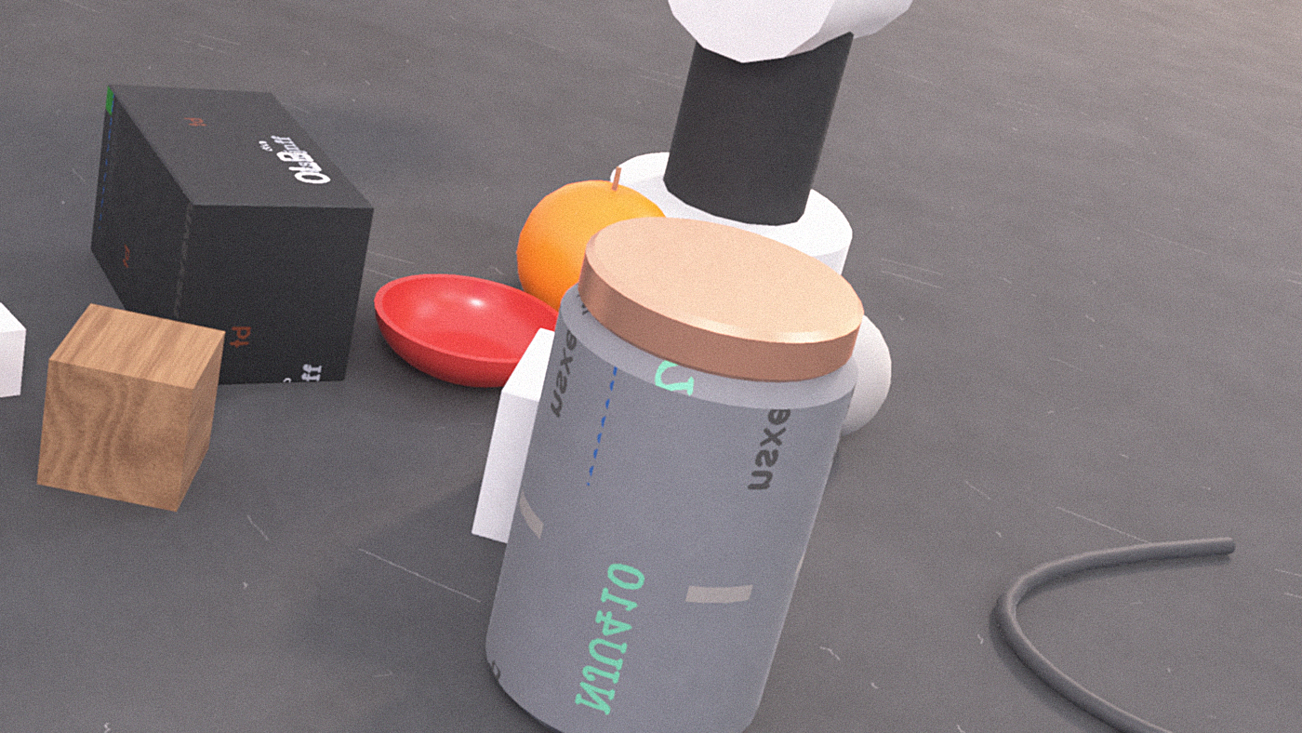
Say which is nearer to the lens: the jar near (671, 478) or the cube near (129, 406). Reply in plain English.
The jar is nearer the lens.
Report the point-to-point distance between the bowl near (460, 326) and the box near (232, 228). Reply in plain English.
That's roughly 0.135 meters.
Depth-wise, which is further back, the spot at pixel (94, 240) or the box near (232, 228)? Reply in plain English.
My answer is the spot at pixel (94, 240).
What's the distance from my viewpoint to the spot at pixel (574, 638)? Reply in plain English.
That's 0.518 meters.
